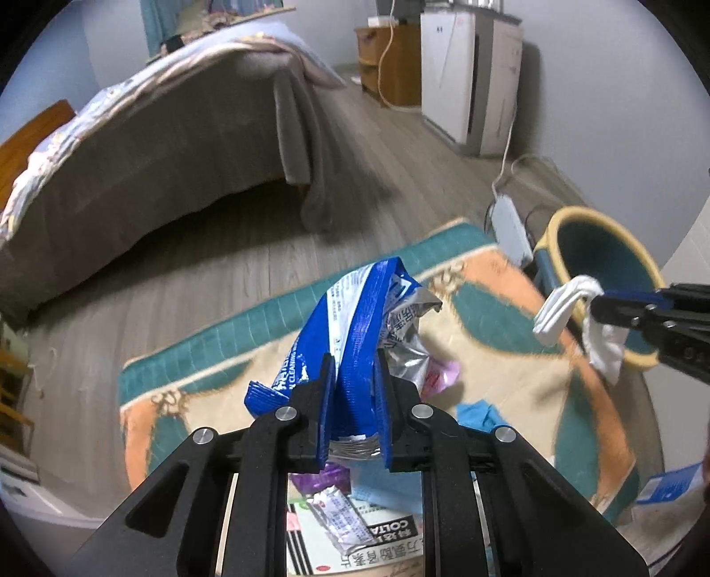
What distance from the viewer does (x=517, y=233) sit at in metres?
0.544

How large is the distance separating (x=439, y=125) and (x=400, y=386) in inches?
45.53

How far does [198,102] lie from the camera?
0.405 meters

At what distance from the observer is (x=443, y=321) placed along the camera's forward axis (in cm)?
25.5

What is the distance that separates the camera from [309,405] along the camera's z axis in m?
0.082

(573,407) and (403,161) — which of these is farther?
(403,161)

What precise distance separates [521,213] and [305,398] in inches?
32.57

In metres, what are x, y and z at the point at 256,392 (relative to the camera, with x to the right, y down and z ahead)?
(-0.046, 0.046, 0.116)

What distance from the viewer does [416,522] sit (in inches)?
5.81

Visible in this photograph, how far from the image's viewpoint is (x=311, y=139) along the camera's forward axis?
1.738 feet

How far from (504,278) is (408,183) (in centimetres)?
59.9

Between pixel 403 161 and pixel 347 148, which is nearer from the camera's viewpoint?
pixel 403 161

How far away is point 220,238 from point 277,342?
0.595 metres

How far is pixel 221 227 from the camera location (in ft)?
2.440

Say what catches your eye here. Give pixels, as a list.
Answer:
- printed box [377, 537]

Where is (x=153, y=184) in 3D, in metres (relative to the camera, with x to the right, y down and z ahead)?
(-0.503, -0.271, 0.503)

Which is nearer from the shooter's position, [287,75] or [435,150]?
[287,75]

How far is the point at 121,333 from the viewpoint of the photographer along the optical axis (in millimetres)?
559
